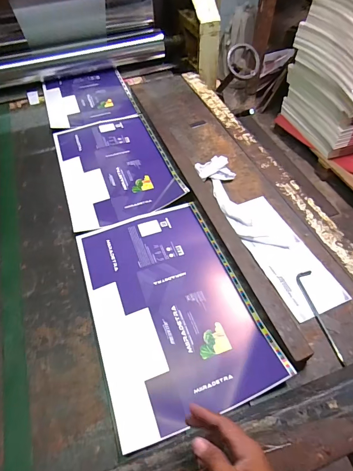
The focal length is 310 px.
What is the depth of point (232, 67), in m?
1.081
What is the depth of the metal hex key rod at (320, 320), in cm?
58.0
